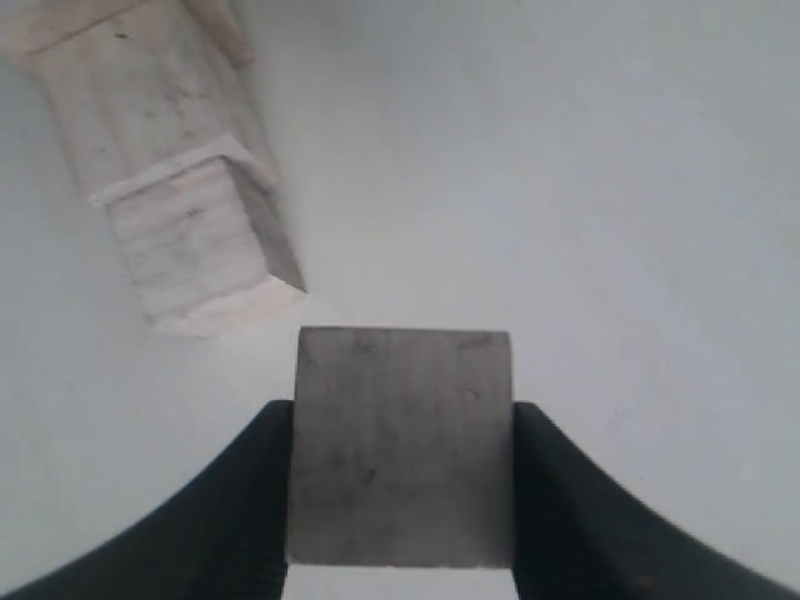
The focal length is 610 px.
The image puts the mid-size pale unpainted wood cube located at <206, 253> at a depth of 9 in.
